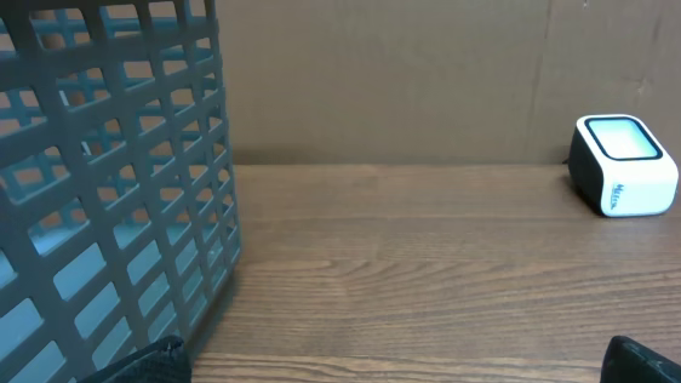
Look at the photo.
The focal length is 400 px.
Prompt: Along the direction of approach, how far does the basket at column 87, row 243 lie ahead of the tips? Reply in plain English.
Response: Around 7.7 cm to go.

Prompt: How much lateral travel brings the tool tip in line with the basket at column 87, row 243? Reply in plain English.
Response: Something like 13.1 cm left.

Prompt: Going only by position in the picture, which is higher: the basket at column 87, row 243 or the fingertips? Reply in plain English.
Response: In the picture, the basket at column 87, row 243 appears higher than the fingertips.

